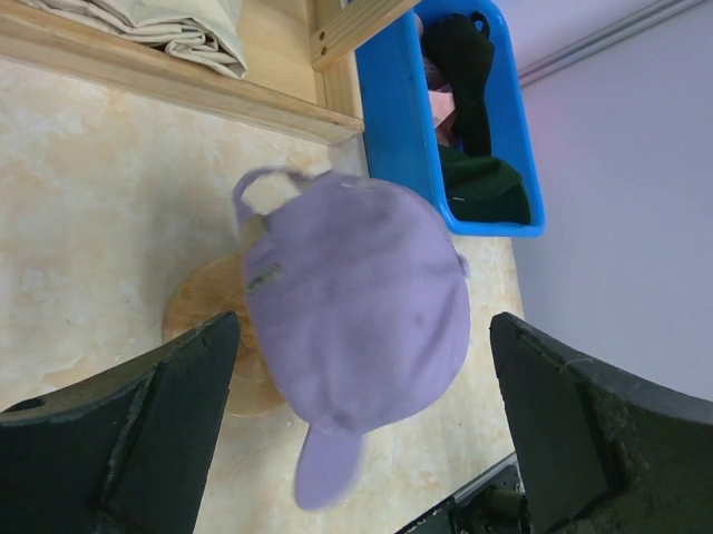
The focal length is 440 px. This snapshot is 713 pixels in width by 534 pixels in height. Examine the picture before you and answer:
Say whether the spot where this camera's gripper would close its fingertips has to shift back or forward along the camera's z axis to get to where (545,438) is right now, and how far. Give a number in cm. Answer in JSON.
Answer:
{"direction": "back", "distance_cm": 4.5}

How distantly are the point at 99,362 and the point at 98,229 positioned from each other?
106 millimetres

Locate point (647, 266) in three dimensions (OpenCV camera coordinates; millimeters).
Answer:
(516, -2, 779)

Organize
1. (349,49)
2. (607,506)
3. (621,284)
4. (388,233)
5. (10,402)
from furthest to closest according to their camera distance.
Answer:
(621,284), (349,49), (10,402), (388,233), (607,506)

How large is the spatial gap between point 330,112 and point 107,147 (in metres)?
0.23

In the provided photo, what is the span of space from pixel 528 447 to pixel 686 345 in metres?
0.81

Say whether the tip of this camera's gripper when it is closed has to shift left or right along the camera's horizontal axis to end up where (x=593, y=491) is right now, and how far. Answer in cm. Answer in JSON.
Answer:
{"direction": "right", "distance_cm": 4.3}

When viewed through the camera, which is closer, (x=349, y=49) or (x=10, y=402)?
(x=10, y=402)

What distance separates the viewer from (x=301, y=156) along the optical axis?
0.52 metres

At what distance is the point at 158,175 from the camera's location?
392 mm

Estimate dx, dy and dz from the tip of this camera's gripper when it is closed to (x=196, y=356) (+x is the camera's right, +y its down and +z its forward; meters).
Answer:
(-0.044, 0.004, -0.036)

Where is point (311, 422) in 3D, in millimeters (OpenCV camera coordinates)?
(-30, 90, 253)

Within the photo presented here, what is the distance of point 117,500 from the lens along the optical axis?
0.256 ft

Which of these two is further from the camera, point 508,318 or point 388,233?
point 388,233

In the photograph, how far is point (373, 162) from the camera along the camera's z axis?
0.59 metres

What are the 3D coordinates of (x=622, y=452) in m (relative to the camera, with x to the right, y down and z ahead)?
(0.044, 0.031, 0.073)

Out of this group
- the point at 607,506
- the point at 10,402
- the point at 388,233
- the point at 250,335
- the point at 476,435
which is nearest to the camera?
the point at 607,506

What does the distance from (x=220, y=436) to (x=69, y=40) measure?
0.34 m

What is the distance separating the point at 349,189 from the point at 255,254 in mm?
68

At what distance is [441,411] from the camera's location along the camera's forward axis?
627 millimetres

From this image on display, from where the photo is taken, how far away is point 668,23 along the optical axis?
754 millimetres

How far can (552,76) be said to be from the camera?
35.22 inches

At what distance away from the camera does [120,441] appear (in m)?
0.08

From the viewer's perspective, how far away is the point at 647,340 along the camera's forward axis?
0.78 m

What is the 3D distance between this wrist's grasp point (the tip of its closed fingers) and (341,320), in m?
0.09

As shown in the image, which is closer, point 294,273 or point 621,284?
point 294,273

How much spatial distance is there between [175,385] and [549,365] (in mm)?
87
